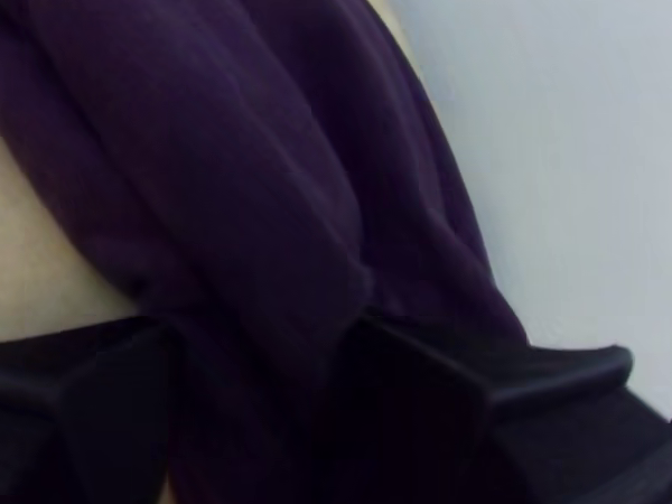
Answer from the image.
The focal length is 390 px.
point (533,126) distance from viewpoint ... 0.29 m
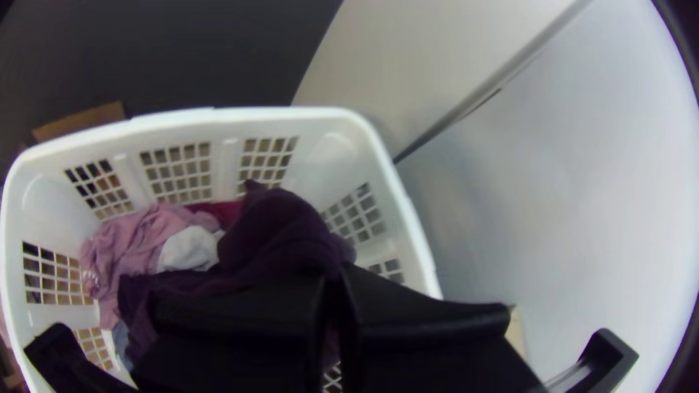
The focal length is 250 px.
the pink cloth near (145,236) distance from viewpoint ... 0.32 m
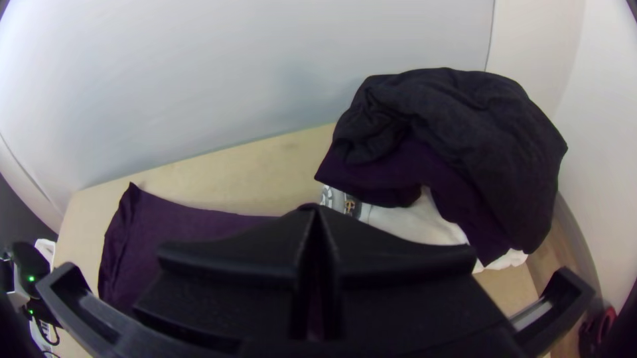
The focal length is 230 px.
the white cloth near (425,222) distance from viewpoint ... 0.23 m
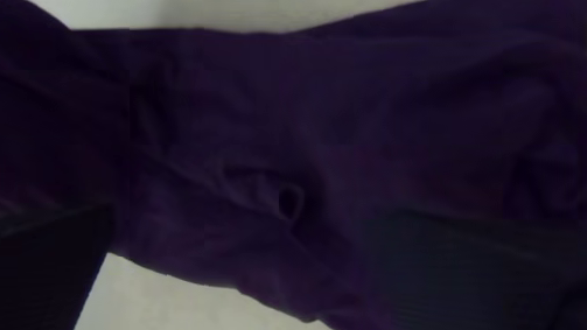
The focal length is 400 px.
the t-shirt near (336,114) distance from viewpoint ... 0.18 m
